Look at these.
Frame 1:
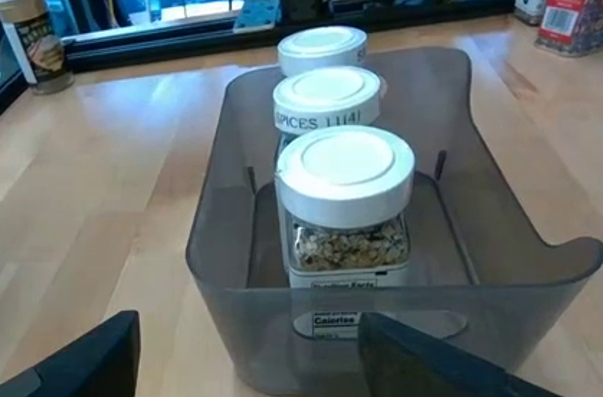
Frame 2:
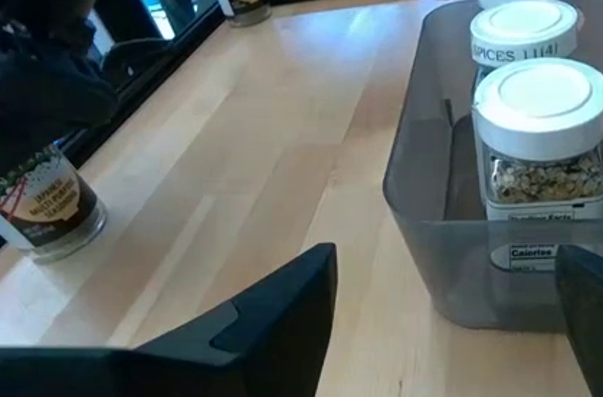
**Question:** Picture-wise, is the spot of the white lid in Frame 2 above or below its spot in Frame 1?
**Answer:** Above.

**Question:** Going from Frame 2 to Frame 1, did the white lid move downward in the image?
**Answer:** Yes.

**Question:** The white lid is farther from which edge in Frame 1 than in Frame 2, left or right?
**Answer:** Right.

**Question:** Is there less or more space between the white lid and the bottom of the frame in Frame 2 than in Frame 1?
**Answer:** More.

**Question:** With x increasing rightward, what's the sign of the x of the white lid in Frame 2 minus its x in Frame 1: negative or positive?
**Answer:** Positive.

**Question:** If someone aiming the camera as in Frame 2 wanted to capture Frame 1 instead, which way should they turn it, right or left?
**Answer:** Right.

